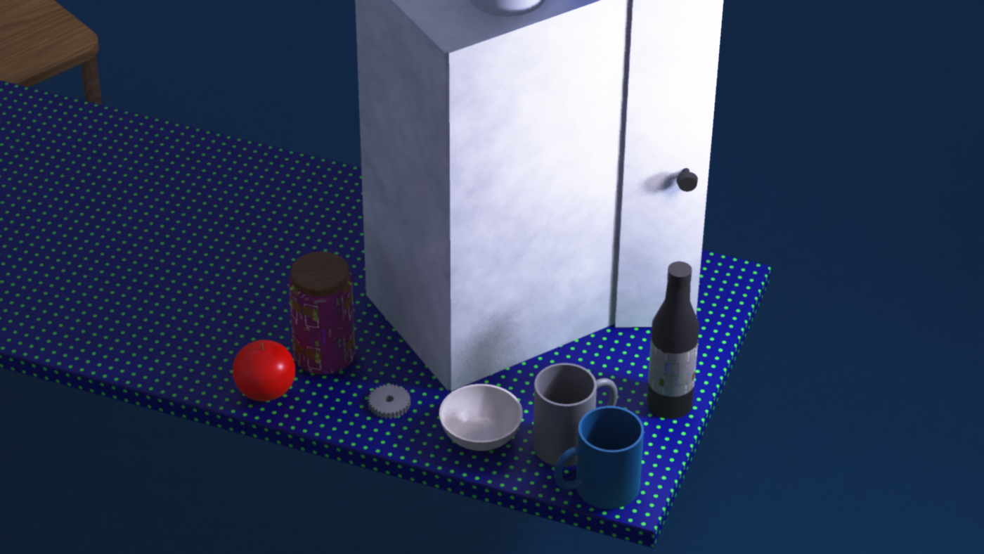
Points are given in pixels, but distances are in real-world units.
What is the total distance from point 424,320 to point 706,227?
1.41 m

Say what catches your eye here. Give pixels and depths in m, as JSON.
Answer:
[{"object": "jar", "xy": [322, 313], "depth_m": 3.069}, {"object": "bowl", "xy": [481, 416], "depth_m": 3.083}]

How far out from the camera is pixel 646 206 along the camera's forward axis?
10.105 ft

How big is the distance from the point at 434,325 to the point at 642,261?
11.46 inches

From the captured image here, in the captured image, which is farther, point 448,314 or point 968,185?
point 968,185

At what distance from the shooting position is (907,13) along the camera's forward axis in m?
4.96

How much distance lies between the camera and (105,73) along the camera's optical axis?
15.693ft

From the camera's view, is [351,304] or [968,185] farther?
[968,185]

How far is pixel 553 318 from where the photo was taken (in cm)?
315.1

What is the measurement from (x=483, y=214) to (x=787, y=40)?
206.2cm

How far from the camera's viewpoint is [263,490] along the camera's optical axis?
391.4cm

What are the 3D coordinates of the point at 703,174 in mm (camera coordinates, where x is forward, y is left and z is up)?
(3048, -271, 131)

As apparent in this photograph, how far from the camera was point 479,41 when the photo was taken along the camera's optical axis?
2.79 m

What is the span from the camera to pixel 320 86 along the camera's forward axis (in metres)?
4.75

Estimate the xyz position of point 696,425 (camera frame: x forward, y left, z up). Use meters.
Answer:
(3.080, -0.265, -0.192)

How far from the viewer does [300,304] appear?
3069mm

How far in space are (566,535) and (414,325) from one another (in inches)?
31.86

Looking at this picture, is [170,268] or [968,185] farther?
[968,185]
